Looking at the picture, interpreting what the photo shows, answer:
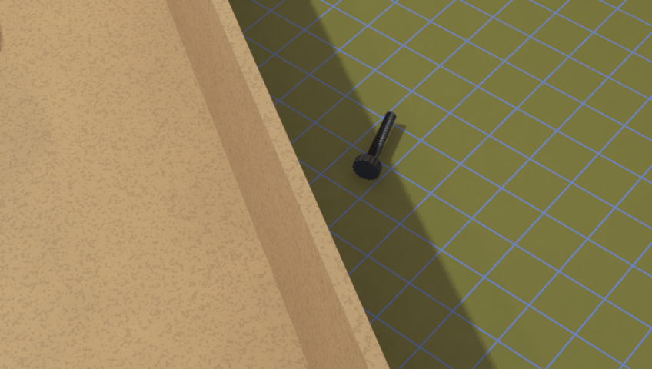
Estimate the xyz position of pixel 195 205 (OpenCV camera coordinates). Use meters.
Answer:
(-0.043, 0.007, 0.412)

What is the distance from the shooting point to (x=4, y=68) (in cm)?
45.4

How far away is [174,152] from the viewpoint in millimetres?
427

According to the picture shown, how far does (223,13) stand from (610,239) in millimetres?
145

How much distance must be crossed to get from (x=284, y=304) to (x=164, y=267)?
4.1cm

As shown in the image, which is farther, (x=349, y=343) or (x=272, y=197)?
(x=272, y=197)

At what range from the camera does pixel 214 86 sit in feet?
1.35

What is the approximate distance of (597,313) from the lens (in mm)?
387

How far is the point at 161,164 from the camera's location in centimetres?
42.4

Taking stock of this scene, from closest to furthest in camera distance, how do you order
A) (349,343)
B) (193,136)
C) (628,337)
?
(349,343)
(628,337)
(193,136)

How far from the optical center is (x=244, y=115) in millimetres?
366

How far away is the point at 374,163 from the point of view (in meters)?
0.42

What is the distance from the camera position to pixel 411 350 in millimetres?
379

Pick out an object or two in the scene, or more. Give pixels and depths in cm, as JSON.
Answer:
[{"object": "bolt", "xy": [370, 160], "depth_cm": 41.6}]

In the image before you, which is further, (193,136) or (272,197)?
(193,136)

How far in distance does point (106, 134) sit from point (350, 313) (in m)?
0.17

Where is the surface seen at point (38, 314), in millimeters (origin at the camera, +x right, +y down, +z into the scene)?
(-88, 40, 385)

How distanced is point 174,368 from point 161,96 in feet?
0.37
